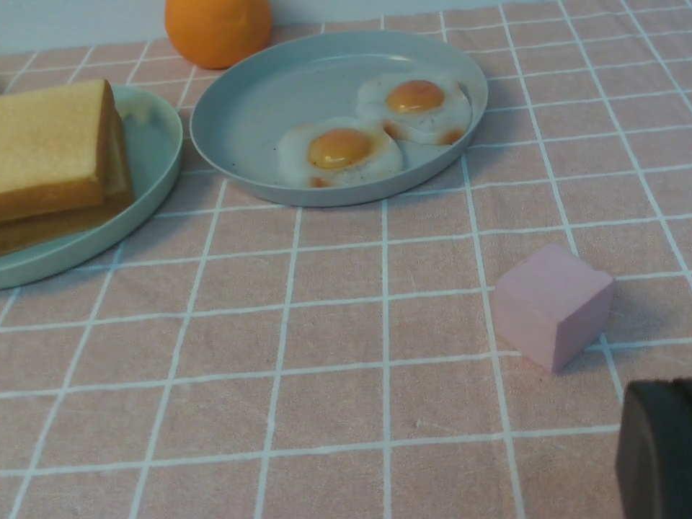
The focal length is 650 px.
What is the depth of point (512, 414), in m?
0.266
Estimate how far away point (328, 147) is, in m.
0.397
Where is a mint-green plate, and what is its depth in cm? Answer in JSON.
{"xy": [152, 123], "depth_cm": 43.8}
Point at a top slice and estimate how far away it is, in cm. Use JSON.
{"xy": [17, 141], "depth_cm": 36.2}
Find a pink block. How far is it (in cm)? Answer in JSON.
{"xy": [553, 294], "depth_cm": 26.2}
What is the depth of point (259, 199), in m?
0.382
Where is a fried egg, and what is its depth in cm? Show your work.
Location: (414, 101)
Endpoints: (356, 103), (471, 110)
Size in the image = sqrt((471 - 356)**2 + (110 - 103)**2) = 115 px
Physical size ~ 7.7 cm
Distance = focal length * physical size / size in the image = 650 * 7.7 / 115 = 43.5 cm
